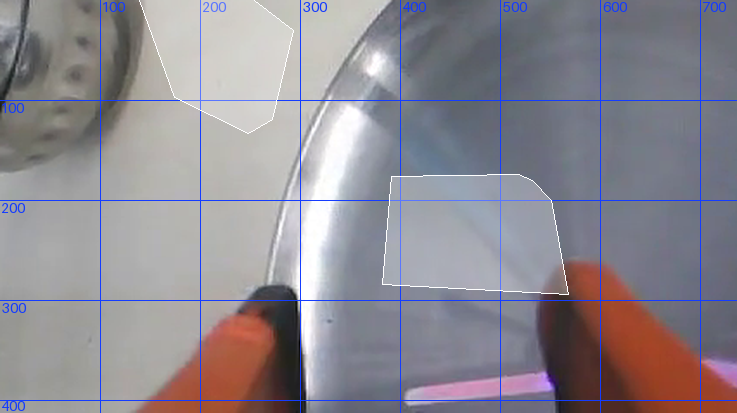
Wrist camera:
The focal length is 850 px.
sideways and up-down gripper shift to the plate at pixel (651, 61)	63 millimeters right, 5 millimeters up
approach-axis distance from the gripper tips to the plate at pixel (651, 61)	123 millimeters
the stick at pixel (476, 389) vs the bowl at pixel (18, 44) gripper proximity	the stick
